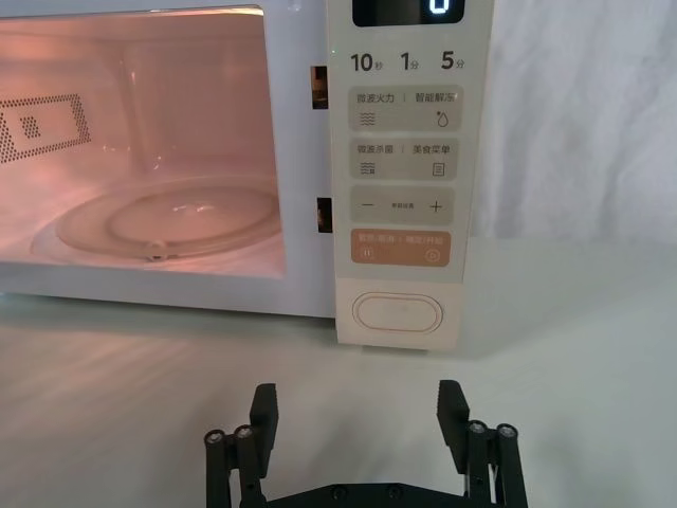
whats closer to the camera the point at column 154, row 428 or the point at column 526, row 267 Answer: the point at column 154, row 428
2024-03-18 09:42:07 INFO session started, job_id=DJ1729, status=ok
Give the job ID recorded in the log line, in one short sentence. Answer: The job ID in the log line is DJ1729.
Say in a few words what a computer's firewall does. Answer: Filters network traffic
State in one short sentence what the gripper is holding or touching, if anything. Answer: The gripper isn't holding or touching anything.
Where along the depth axis is the point at column 524, row 165, counting from the camera? Answer: 0.516 meters
How far is the point at column 617, row 483 to the point at column 638, row 214? Answer: 0.420 meters
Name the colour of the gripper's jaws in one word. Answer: Black
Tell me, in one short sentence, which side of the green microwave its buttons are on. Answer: The microwave is white rather than green, and its buttons are on the right side.
